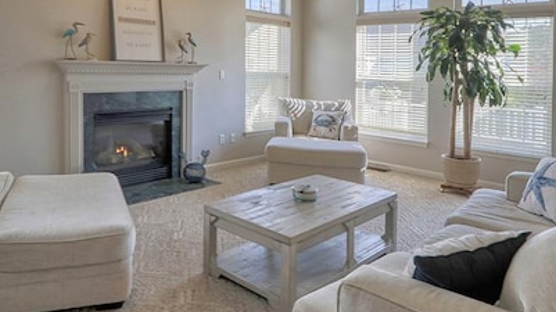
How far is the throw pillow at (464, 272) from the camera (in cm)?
128.5
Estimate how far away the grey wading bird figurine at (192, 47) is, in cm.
528.5
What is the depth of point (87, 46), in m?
4.38
